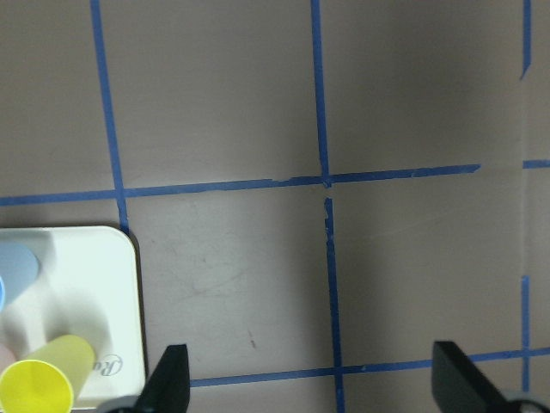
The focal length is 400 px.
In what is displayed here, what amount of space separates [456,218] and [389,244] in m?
0.087

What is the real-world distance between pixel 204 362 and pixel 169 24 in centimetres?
39.8

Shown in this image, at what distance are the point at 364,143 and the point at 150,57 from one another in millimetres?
261

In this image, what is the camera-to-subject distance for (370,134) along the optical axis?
0.465 m

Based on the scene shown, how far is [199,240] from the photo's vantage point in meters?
0.472

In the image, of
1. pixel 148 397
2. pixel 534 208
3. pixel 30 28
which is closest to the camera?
pixel 148 397

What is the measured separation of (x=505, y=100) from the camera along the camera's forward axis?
18.36 inches

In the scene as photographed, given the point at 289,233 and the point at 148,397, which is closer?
the point at 148,397

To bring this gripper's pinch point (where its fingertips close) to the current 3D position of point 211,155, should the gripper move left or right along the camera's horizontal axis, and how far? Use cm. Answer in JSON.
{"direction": "left", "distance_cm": 8.8}

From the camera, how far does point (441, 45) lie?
1.493 feet

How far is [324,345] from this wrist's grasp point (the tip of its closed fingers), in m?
0.357

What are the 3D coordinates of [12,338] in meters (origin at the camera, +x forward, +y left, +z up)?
(0.477, 0.319, -0.157)

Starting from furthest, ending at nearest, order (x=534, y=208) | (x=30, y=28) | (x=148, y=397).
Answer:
(x=534, y=208) > (x=30, y=28) > (x=148, y=397)

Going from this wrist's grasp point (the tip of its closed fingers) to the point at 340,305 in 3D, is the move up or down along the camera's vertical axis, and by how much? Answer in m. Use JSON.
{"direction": "down", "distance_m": 0.063}

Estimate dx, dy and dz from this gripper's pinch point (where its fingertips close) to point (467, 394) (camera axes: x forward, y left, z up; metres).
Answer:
(-0.042, -0.044, 0.002)

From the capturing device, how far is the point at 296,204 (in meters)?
0.471

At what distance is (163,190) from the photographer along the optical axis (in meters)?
0.463

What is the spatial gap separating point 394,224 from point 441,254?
0.071 metres

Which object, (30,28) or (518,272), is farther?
(518,272)

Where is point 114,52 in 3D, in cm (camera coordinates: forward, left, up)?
(44.1, 18.0, 17.3)

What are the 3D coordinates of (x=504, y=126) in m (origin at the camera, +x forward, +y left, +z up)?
(0.470, -0.268, 0.096)

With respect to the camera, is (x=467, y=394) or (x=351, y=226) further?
(x=351, y=226)

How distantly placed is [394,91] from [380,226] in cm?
15.8

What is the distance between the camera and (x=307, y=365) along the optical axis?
498mm

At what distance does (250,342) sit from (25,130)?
358mm

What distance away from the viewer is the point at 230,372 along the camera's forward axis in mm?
495

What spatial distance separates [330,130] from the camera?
0.462 metres
